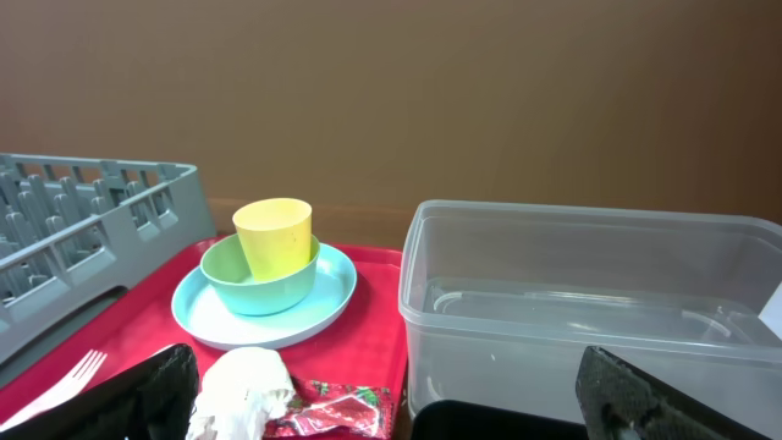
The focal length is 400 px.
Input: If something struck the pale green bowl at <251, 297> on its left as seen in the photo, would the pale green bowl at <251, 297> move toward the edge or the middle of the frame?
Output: the middle
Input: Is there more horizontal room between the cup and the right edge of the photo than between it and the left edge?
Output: yes
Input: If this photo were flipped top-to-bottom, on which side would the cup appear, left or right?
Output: left
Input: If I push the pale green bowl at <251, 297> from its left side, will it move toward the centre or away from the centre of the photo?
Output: toward the centre
